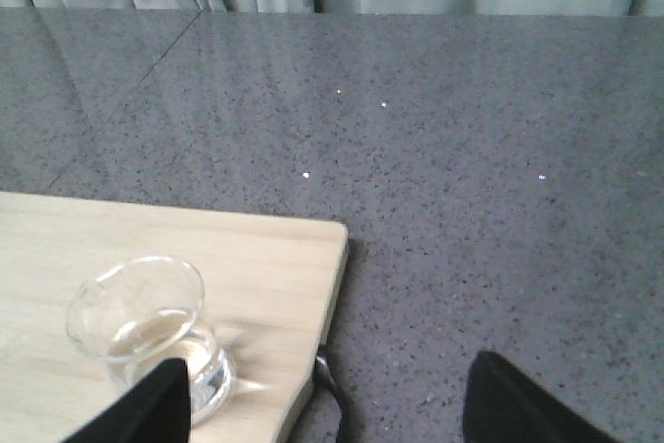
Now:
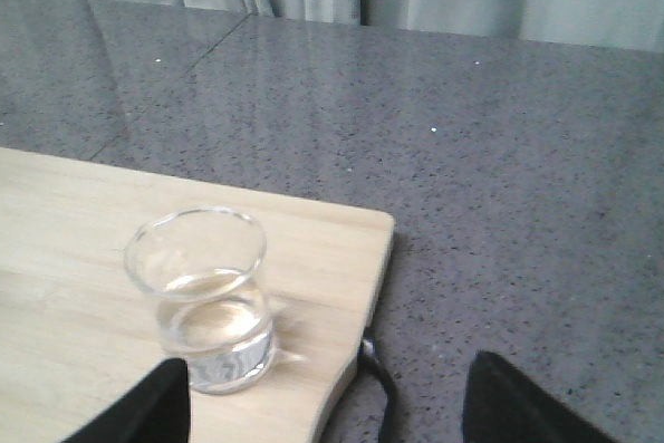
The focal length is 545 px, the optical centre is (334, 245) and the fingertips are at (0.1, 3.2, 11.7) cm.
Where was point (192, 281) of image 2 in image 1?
[140, 325]
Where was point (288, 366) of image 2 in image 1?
[244, 395]
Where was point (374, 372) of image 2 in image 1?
[329, 388]
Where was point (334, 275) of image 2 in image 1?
[288, 294]
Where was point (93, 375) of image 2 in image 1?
[56, 422]
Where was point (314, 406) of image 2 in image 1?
[269, 434]
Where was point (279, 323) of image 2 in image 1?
[235, 351]
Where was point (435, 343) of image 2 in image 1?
[390, 350]
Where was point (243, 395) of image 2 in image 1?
[201, 430]
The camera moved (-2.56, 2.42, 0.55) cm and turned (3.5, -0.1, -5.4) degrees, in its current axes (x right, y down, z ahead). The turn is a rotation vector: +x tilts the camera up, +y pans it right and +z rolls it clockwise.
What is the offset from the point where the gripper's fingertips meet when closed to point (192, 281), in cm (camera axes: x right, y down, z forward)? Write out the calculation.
Match in image 1: (140, 325)
Lens distortion: small
With the camera's turn undone = (140, 325) rotated by (-3.5, 0.1, 5.4) degrees = (131, 340)
Disparity in x = 131 - 192 = -61 px
Pixels from centre = 131 - 334 = -203 px
Depth = (focal length · move right - pixels from centre · move ahead) / disparity = (545 · (-2.56) - (-203) · 0.55) / (-61) = (-1395.2 - (-111.65)) / (-61) = -1283.55 / (-61) = 21.0 cm
Right of the camera = (x - centre x) · depth / focal length = (192 - 334) · 21.0 / 545 = -5.5 cm
Down from the camera = (y - centre y) · depth / focal length = (281 - 245) · 21.0 / 545 = 1.4 cm
From the fingertips = (right, down, depth) - fingertips = (-5.5, 1.4, 21.0) - (0.1, 3.2, 11.7) = (-5.6, -1.8, 9.3) cm
Would the fingertips close on that exact spot? no
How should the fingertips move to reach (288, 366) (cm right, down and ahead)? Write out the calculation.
Match in image 1: (244, 395)
Lens distortion: small
With the camera's turn undone = (244, 395) rotated by (-3.5, 0.1, 5.4) degrees = (228, 422)
Disparity in x = 228 - 288 = -60 px
Pixels from centre = 228 - 334 = -106 px
Depth = (focal length · move right - pixels from centre · move ahead) / disparity = (545 · (-2.56) - (-106) · 0.55) / (-60) = (-1395.2 - (-58.3)) / (-60) = -1336.9 / (-60) = 22.3 cm
Right of the camera = (x - centre x) · depth / focal length = (288 - 334) · 22.3 / 545 = -1.9 cm
Down from the camera = (y - centre y) · depth / focal length = (366 - 245) · 22.3 / 545 = 5.0 cm
From the fingertips = (right, down, depth) - fingertips = (-1.9, 5.0, 22.3) - (0.1, 3.2, 11.7) = (-2.0, 1.8, 10.6) cm
Would the fingertips close on that exact spot? no
